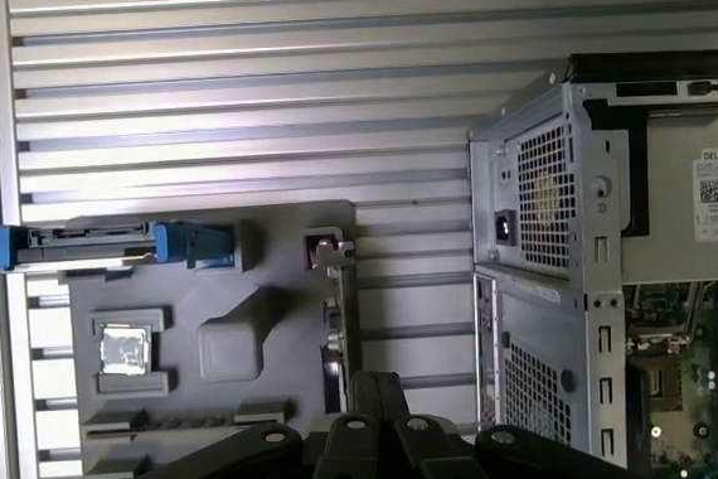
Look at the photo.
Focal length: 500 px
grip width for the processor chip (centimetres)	3.6
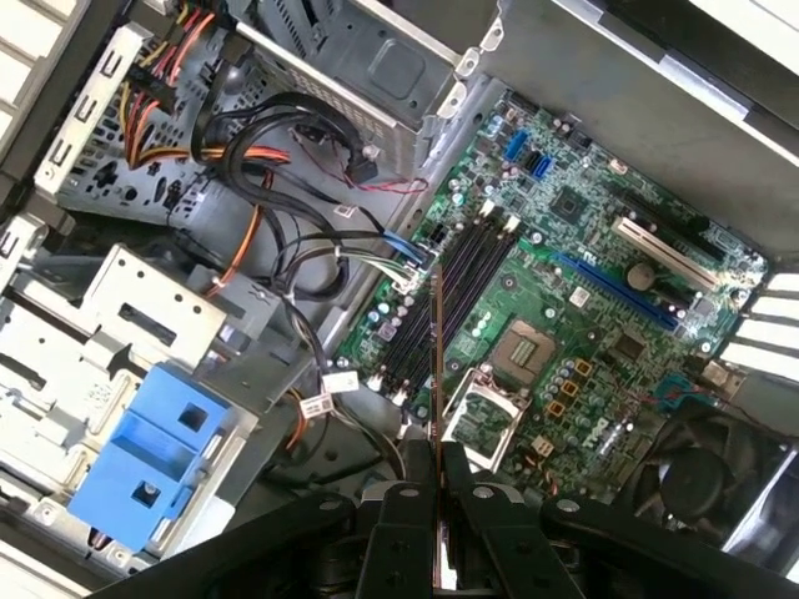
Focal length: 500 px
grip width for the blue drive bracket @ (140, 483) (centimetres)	4.4
